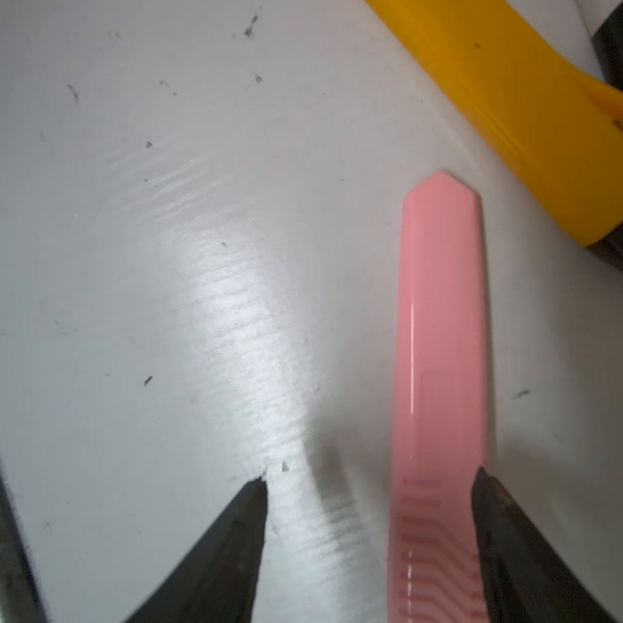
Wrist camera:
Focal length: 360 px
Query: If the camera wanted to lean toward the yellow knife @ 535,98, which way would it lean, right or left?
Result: right
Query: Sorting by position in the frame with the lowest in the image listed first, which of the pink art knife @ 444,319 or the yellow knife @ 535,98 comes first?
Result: the pink art knife
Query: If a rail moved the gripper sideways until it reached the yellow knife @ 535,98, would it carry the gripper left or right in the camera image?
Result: right
